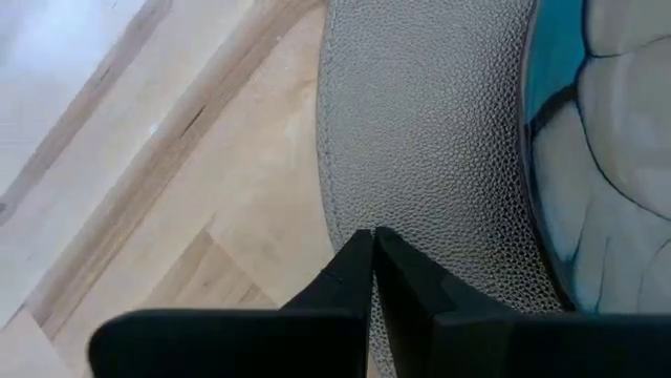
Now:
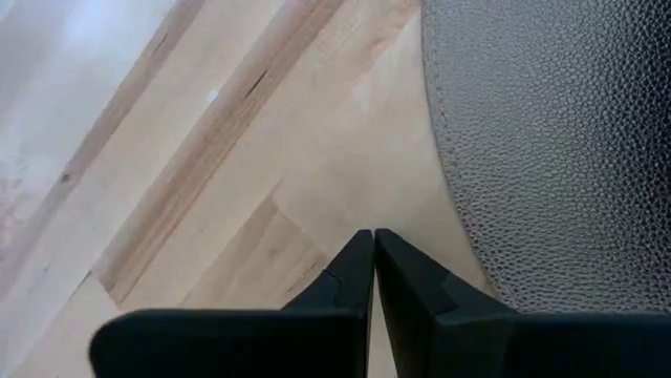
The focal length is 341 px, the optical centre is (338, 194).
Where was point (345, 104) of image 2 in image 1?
[276, 141]
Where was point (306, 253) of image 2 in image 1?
[238, 285]
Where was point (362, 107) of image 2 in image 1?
[292, 145]
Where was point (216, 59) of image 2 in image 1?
[157, 93]
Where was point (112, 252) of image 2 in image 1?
[48, 283]
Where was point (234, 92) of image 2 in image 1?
[173, 127]
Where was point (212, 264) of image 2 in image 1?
[147, 295]
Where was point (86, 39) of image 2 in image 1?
[29, 68]
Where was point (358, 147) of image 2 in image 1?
[287, 183]
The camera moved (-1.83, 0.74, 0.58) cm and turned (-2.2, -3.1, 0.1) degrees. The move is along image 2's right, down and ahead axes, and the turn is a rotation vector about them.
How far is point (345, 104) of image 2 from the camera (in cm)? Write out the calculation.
Same point in image 1: (276, 141)
Lens distortion: small
Without the rotation = (276, 141) rotated by (2.2, 3.1, -0.1) degrees = (294, 128)
Disparity in x = 294 - 345 = -51 px
Pixels from centre = 294 - 338 = -44 px
Depth = (focal length · move right - pixels from centre · move ahead) / disparity = (341 · (-1.83) - (-44) · 0.58) / (-51) = (-624.03 - (-25.52)) / (-51) = -598.51 / (-51) = 11.7 cm
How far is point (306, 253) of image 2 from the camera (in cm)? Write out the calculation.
Same point in image 1: (238, 285)
Lens distortion: small
Without the rotation = (238, 285) rotated by (2.2, 3.1, -0.1) degrees = (259, 270)
Disparity in x = 259 - 306 = -47 px
Pixels from centre = 259 - 338 = -79 px
Depth = (focal length · move right - pixels from centre · move ahead) / disparity = (341 · (-1.83) - (-79) · 0.58) / (-47) = (-624.03 - (-45.82)) / (-47) = -578.21 / (-47) = 12.3 cm
